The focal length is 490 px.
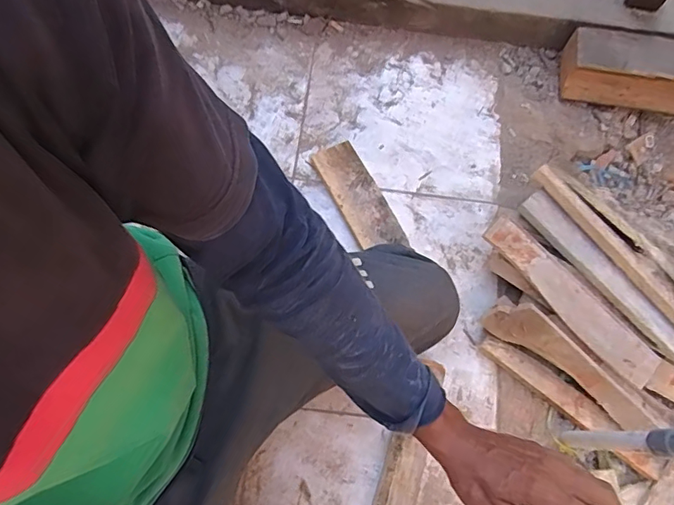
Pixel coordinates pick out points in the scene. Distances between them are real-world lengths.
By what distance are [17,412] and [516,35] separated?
3.608 feet

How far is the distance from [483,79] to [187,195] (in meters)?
0.90

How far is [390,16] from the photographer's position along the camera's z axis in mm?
1042

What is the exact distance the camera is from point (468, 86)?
102.6cm

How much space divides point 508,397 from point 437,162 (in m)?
0.45

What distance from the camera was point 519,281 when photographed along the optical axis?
814 millimetres

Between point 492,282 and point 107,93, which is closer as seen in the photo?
point 107,93

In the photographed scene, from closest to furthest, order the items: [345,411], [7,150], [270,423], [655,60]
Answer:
[7,150], [270,423], [345,411], [655,60]

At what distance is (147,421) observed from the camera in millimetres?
382

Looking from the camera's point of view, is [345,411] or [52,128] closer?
[52,128]

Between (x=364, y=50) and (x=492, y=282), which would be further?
(x=364, y=50)

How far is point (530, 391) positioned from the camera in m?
0.81

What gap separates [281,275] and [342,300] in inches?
2.16

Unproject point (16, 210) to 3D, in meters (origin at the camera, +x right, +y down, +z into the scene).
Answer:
(-0.138, -0.018, 0.214)

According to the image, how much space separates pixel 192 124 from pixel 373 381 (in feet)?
0.80

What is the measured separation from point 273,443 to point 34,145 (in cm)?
64.6

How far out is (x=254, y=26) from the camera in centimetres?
107.4

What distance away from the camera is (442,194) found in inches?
36.47

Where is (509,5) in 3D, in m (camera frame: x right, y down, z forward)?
(0.351, -0.502, 1.008)

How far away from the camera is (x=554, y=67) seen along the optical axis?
1.05 m

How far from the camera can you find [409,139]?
972 mm

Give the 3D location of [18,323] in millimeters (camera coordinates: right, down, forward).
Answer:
(-150, 34, 233)

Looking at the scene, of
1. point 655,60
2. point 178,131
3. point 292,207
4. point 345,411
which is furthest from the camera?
point 655,60
